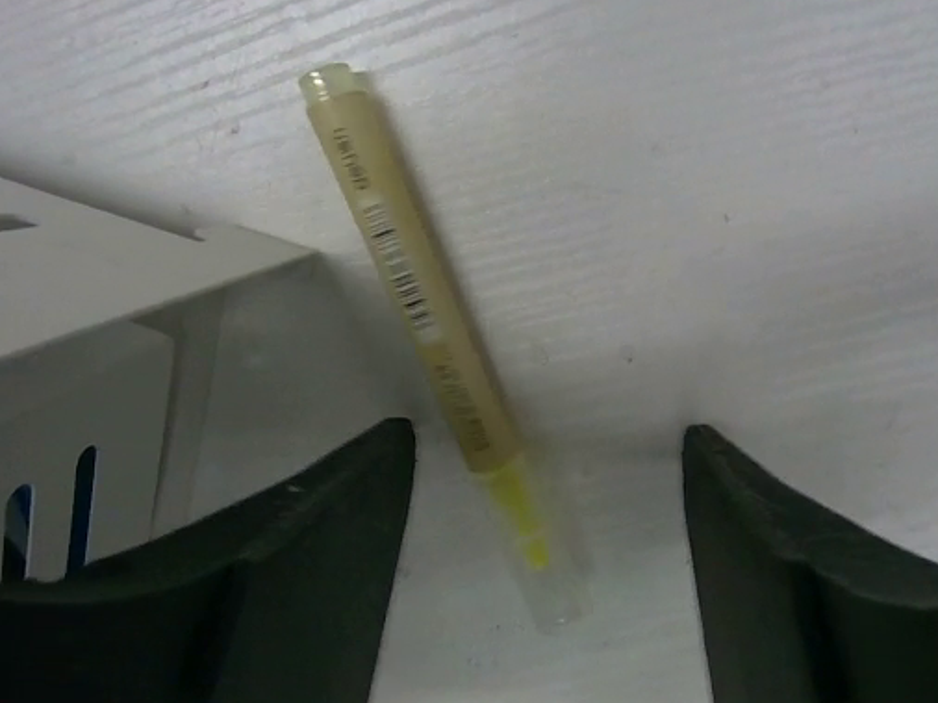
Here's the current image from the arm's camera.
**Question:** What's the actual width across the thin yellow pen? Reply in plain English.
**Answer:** The thin yellow pen: about 0.5 in.

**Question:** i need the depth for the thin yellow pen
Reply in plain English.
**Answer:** 5.6 in from the camera.

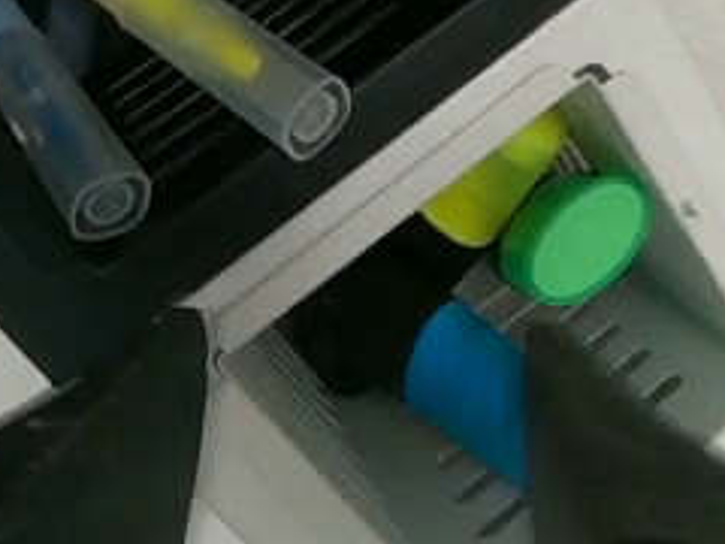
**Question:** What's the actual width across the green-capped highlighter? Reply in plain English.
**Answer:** The green-capped highlighter: about 1.0 in.

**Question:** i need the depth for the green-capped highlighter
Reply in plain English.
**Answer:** 7.9 in from the camera.

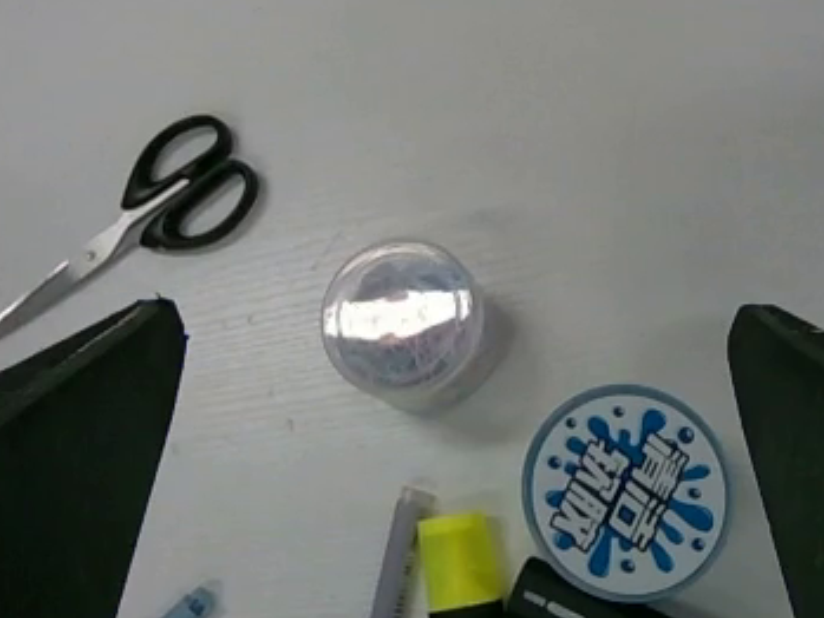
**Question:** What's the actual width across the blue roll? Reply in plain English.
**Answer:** The blue roll: about 2.4 in.

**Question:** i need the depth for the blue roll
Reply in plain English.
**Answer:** 11.0 in from the camera.

